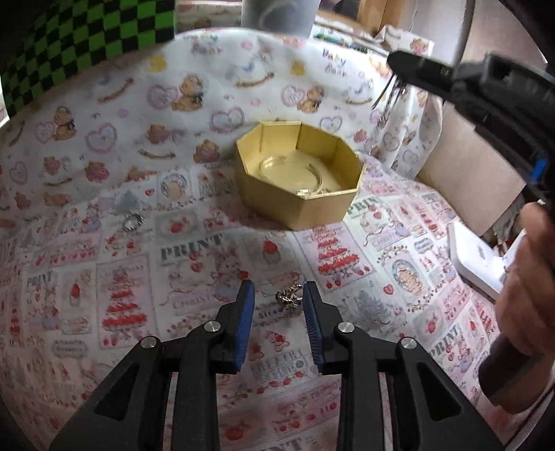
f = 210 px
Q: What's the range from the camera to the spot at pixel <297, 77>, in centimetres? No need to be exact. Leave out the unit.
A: 18
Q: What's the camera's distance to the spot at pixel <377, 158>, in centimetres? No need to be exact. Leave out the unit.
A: 32
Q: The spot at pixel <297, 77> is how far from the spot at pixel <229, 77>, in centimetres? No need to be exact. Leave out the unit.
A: 7
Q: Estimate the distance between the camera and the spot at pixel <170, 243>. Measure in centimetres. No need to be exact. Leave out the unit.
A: 16
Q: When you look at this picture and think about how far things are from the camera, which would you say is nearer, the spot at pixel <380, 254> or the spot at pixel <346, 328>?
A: spot at pixel <346, 328>
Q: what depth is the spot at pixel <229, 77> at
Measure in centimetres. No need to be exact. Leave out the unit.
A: 15
